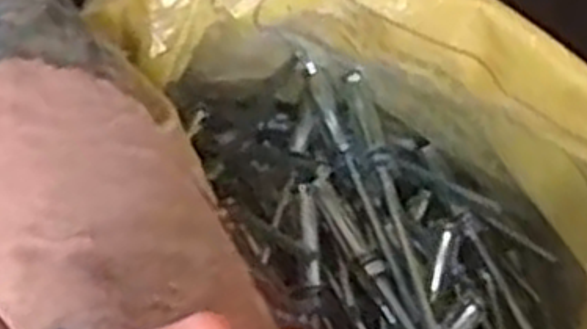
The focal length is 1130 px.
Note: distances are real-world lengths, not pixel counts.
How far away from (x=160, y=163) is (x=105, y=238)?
0.171 feet

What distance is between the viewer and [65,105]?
38.7 cm

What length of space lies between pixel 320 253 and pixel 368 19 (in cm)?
12.1

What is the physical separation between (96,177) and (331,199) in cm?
16.7

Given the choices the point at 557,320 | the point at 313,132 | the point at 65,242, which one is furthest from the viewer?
the point at 313,132

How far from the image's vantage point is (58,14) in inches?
16.40

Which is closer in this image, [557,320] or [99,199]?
[99,199]

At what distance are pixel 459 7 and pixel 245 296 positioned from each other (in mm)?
126

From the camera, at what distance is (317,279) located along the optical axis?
0.501m

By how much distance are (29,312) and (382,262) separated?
0.623 feet

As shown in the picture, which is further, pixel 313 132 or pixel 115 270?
pixel 313 132

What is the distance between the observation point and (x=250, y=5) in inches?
17.95

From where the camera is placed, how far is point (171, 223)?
387 mm

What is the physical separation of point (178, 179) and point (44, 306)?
0.084 m

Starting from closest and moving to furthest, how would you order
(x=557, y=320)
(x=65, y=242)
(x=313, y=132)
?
(x=65, y=242) → (x=557, y=320) → (x=313, y=132)

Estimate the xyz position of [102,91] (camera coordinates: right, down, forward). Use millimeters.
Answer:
(-65, -25, 405)

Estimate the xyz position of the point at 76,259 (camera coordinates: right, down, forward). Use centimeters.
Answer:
(-6.5, 2.9, 35.2)

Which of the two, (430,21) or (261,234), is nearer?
(430,21)

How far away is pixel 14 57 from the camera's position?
0.393 meters

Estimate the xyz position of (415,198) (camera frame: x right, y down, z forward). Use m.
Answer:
(0.060, 0.017, 0.554)

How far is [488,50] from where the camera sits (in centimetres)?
39.9

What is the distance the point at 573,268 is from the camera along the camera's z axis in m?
0.493

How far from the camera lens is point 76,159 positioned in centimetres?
37.6
